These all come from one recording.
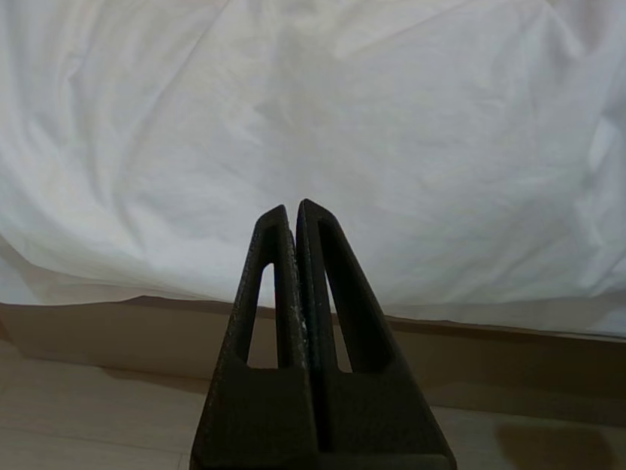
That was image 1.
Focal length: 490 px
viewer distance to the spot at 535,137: 36.4cm.
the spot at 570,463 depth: 76.8cm.
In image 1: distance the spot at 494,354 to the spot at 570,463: 24.7cm.
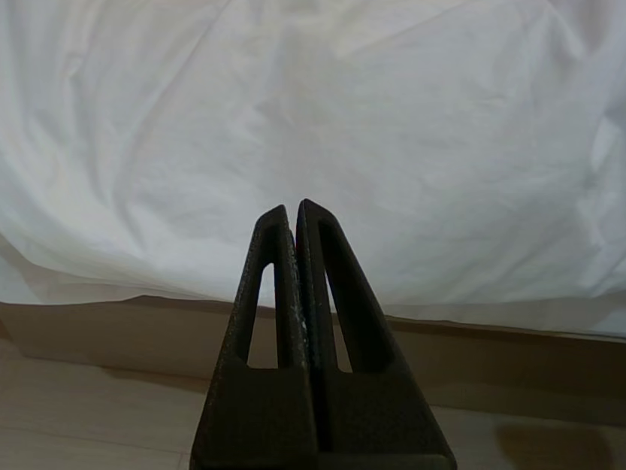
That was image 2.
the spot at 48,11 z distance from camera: 38.3cm.
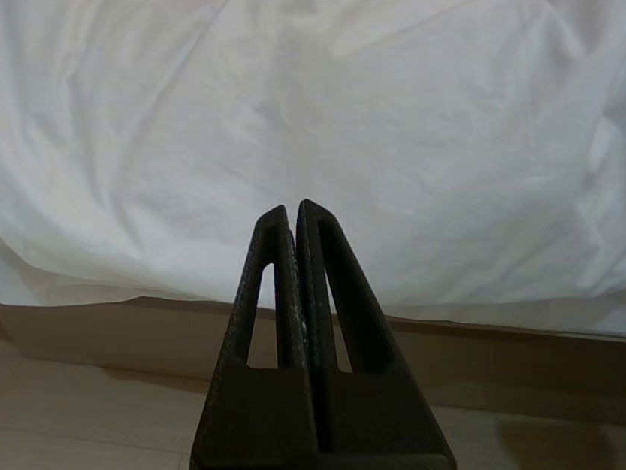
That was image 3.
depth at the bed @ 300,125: 37.4cm.
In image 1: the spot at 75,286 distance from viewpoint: 53.0cm.
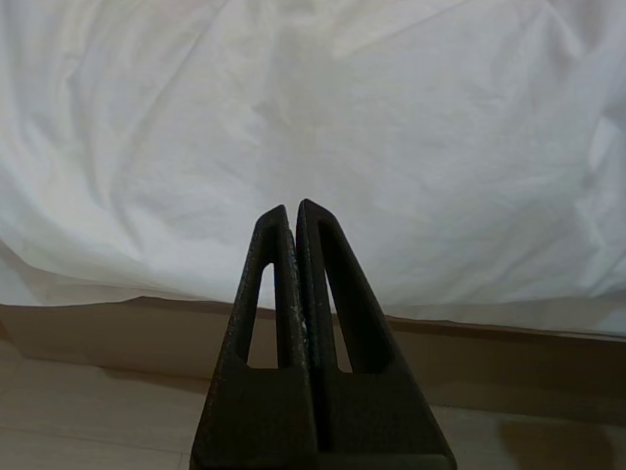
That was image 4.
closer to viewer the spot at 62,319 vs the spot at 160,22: The spot at 160,22.
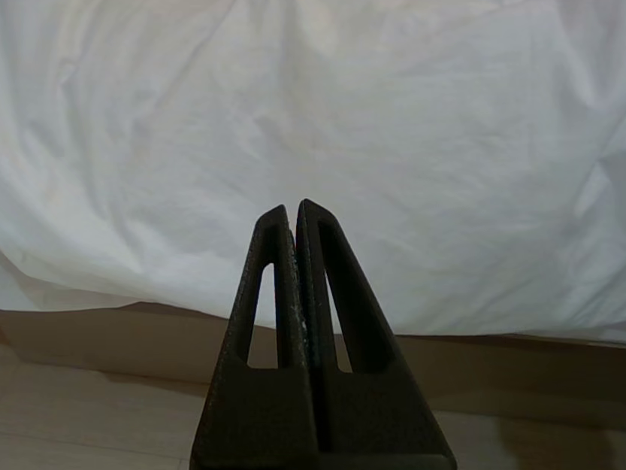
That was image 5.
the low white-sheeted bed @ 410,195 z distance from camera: 35.3cm.
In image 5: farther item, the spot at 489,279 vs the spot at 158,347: The spot at 158,347.
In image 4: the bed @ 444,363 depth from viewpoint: 70.1cm.
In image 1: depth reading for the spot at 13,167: 33.4cm.
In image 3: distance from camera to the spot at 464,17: 39.2cm.
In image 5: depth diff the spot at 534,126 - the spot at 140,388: -43.3cm.
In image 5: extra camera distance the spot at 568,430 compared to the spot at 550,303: 39.7cm.
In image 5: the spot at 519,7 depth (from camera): 39.4cm.
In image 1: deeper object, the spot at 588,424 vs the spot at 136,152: The spot at 588,424.
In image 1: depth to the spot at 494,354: 67.7cm.
